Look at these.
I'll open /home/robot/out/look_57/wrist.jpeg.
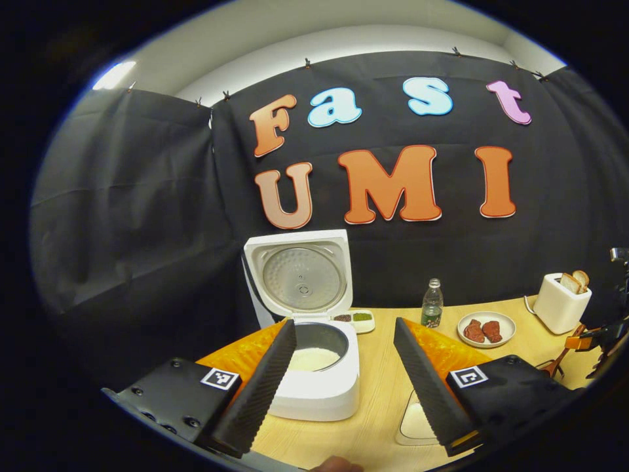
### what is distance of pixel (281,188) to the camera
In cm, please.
92.8 cm

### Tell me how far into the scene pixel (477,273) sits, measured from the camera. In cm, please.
58.8 cm

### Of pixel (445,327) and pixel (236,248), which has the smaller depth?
Pixel (445,327)

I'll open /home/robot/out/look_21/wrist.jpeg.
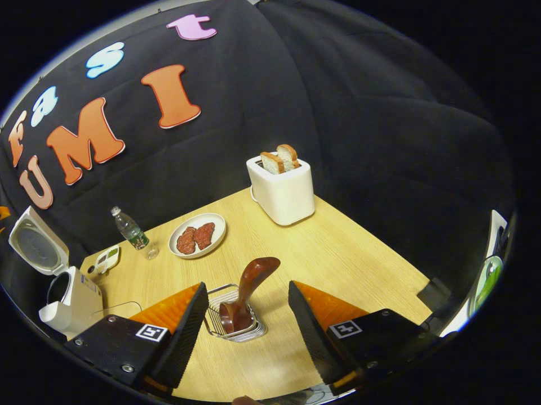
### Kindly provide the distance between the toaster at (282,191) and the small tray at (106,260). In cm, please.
75.7 cm

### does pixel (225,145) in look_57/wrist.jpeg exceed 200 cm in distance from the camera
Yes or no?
No

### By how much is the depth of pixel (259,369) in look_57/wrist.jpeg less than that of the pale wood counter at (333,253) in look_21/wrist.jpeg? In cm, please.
28.2 cm

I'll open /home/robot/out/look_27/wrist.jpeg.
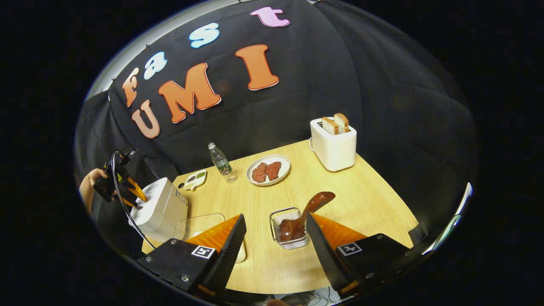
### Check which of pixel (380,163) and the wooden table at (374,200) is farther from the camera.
Pixel (380,163)

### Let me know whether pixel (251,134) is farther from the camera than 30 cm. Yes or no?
Yes

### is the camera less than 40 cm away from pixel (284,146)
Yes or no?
No

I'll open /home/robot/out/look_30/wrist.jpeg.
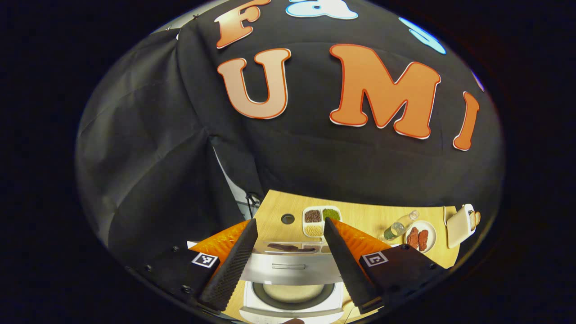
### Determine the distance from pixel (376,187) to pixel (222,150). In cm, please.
84.4 cm

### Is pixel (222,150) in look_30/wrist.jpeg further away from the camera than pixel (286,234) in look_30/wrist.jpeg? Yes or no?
Yes

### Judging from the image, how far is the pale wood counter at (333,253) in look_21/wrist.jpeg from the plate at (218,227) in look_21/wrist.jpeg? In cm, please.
34.7 cm

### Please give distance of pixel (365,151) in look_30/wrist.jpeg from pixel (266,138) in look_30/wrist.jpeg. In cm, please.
39.6 cm

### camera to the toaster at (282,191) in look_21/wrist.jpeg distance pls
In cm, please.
41.0 cm

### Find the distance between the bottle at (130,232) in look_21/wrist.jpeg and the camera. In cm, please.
40.8 cm

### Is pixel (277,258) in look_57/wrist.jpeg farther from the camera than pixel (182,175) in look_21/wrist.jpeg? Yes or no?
No

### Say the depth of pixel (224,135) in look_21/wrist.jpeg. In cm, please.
62.5 cm

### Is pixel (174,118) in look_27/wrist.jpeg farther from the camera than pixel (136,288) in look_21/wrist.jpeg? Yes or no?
Yes

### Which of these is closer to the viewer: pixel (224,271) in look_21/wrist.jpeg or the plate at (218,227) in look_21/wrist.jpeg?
Pixel (224,271) in look_21/wrist.jpeg

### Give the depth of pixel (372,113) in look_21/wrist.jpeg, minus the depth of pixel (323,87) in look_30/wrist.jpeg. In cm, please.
11.3 cm

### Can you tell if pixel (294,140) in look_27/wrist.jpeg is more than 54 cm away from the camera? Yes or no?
Yes

